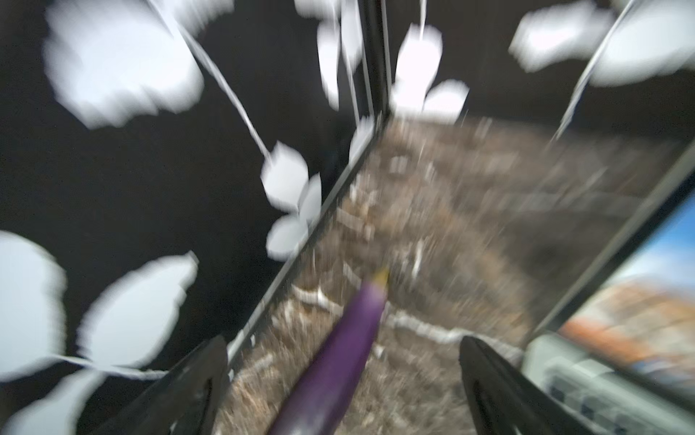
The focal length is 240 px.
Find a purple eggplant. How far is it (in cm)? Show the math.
Location: (339, 361)
Endpoints: (319, 347), (362, 372)
Span in the image = √((362 - 319)² + (372 - 347)²) = 50 px
Real span ≈ 4.5 cm
Distance from the camera = focal length × real span / span in the image = 240 × 4.5 / 50 = 21.6 cm
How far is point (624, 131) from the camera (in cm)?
33.6
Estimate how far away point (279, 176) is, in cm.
33.7
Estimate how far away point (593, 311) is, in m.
0.203
